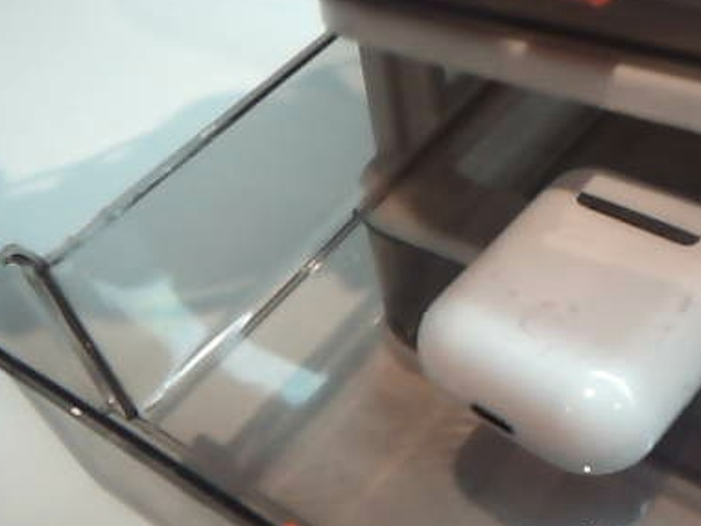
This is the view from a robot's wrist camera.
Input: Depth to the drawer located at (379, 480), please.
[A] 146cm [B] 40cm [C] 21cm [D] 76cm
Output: [C]
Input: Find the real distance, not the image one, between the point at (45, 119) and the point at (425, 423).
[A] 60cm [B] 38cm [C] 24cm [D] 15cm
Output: [C]
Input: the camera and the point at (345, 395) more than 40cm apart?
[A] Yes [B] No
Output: [B]
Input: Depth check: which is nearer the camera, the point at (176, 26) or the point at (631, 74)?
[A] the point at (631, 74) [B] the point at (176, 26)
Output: [A]
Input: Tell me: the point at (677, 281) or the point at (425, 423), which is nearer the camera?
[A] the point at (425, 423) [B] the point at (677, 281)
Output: [B]
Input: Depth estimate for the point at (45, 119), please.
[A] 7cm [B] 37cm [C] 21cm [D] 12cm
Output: [B]
